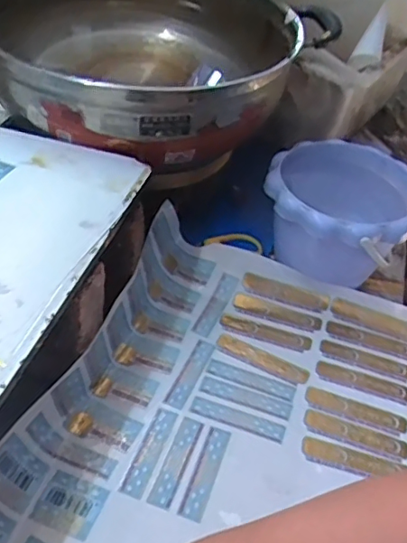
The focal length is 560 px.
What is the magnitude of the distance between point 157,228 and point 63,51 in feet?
1.555

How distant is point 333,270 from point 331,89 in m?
0.261

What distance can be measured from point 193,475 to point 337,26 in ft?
1.523

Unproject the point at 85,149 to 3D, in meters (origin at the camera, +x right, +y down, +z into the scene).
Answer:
(-0.107, -0.109, 0.518)

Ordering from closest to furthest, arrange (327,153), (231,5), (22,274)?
(22,274) → (327,153) → (231,5)

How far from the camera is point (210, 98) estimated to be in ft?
1.617

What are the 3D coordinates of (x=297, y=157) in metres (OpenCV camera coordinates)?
(0.097, -0.116, 0.594)

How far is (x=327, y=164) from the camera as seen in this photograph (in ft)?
2.036

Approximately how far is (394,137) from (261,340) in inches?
20.78

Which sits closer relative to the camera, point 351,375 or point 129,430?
point 129,430

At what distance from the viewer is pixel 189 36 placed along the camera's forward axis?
2.396 ft

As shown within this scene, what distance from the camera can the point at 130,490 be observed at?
0.424 m

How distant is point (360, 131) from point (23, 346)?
2.316ft

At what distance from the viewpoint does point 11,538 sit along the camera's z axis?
0.387m

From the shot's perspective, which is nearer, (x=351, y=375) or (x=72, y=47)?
(x=351, y=375)

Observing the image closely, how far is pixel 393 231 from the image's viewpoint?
53.1 centimetres

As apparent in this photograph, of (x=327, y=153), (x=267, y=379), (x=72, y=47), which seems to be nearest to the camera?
(x=267, y=379)

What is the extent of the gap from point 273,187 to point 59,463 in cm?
31.7

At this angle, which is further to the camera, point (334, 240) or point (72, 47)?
point (72, 47)

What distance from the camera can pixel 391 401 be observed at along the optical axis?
516mm

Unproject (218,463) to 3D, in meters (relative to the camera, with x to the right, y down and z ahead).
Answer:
(0.013, 0.157, 0.448)

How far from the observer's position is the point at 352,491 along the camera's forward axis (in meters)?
0.331

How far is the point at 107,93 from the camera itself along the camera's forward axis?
0.475 meters
